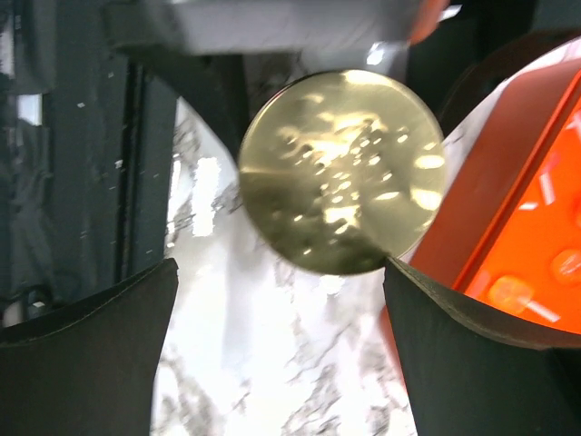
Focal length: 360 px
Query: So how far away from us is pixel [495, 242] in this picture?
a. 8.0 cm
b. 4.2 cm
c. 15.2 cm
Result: c
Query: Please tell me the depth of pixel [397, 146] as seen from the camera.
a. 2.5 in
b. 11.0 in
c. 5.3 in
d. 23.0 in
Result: c
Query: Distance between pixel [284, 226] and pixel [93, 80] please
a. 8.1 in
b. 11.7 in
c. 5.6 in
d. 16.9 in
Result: c
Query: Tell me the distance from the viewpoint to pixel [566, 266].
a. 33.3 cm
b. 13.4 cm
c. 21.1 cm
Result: c
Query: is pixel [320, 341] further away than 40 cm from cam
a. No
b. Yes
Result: a
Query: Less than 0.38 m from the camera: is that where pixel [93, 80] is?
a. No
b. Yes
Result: b
